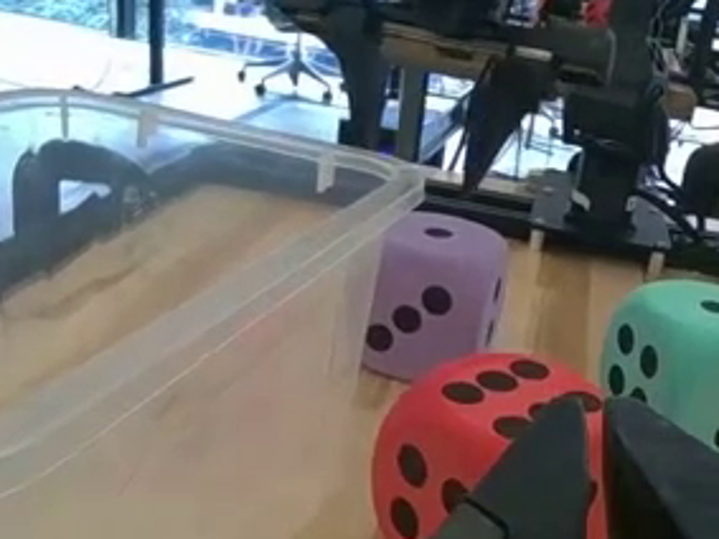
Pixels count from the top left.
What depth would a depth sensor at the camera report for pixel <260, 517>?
365 millimeters.

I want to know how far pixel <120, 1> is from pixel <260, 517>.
4882 millimeters.

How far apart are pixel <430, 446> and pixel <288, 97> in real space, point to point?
4658 millimeters.

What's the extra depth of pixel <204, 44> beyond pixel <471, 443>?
4477 millimeters.

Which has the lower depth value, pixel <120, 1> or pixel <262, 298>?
Pixel <262, 298>.

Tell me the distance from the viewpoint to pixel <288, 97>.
4831 millimeters.

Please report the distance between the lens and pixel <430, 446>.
306 millimeters.

